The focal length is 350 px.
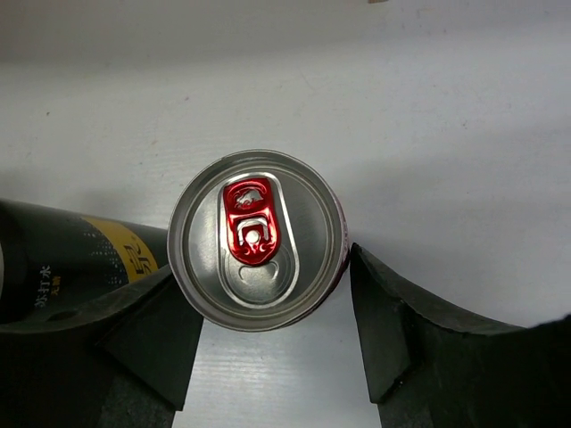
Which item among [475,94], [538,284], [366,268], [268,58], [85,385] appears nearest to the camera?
[85,385]

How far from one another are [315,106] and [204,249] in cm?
17.4

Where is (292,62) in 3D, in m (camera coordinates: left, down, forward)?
(0.000, -0.109, 0.255)

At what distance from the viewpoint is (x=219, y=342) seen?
0.227 metres

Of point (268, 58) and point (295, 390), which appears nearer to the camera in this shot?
point (295, 390)

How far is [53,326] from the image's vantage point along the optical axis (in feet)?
0.210

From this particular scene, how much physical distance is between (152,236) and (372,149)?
0.147m

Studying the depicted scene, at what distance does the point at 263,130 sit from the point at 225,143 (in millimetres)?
29

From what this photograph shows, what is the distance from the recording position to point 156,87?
0.891 ft

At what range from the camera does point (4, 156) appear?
285 mm

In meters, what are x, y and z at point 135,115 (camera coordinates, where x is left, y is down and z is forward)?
(0.122, -0.075, 0.270)

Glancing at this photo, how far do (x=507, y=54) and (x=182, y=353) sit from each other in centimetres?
25.9

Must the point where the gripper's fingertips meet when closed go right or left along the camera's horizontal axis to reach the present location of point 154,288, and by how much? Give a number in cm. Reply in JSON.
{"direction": "left", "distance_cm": 3.3}

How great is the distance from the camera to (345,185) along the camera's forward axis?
232 mm

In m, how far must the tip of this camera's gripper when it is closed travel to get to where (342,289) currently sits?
0.085

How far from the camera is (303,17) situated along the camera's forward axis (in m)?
0.260

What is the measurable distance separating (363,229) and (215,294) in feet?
0.476

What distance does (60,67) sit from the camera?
292 mm

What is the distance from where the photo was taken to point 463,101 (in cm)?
22.8

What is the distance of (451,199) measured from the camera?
0.716 feet

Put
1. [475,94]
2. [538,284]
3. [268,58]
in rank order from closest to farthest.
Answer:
[538,284], [475,94], [268,58]

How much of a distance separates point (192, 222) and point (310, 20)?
0.219 metres

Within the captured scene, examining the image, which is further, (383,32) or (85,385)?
(383,32)

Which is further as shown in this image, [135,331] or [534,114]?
[534,114]

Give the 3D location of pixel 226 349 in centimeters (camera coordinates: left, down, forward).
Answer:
(4.3, 8.9, 22.6)

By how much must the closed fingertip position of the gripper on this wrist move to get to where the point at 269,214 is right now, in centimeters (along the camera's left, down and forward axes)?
(0.1, -1.8, -5.3)

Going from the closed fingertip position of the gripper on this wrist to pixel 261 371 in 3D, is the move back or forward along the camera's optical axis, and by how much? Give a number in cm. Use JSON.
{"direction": "forward", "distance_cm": 7.0}
